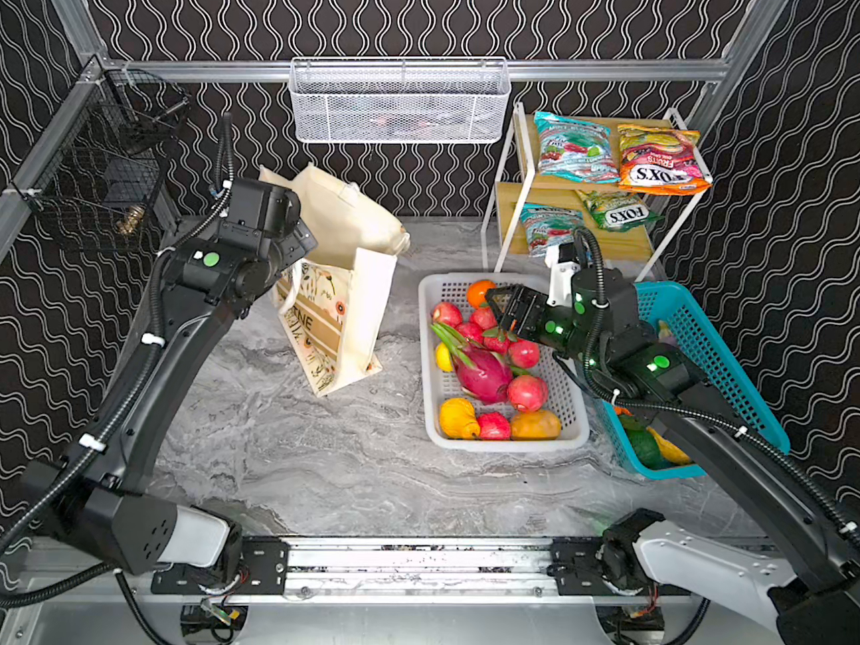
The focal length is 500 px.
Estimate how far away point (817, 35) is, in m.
0.768
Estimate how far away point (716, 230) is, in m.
1.002
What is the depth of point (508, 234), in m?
0.917
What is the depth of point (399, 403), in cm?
93.2
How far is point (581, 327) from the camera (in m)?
0.581
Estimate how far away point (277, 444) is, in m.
0.883
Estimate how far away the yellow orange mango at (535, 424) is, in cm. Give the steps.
Physical span ~ 8.4 cm
Edges: (510, 424), (560, 424)
Span in the image = 560 - 510 = 50 px
Distance from the camera = focal length * physical span / span in the image = 500 * 8.4 / 50 = 84.0 cm
